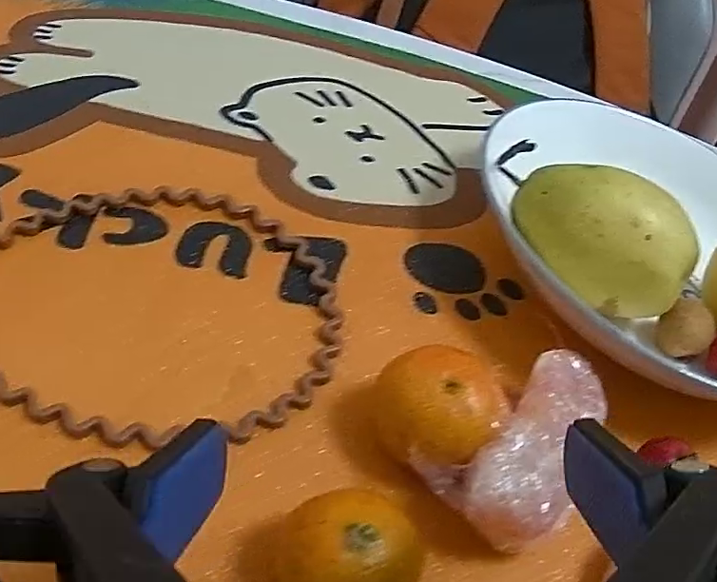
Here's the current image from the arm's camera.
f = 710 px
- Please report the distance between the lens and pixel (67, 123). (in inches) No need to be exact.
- Close to 12in.
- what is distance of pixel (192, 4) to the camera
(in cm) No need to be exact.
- Looks like 43cm.
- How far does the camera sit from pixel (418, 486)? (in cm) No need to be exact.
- I'd say 22cm.
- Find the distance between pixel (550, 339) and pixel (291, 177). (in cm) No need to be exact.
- Estimated: 14cm.
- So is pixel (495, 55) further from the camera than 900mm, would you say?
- no
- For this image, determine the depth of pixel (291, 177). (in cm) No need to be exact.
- Pixel (291, 177) sits about 32cm away.
